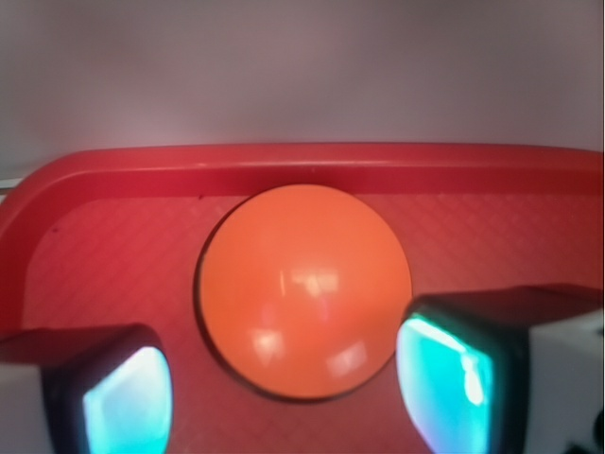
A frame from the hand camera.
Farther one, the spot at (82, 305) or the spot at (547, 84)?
spot at (82, 305)
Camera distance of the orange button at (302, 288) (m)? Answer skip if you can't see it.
0.100
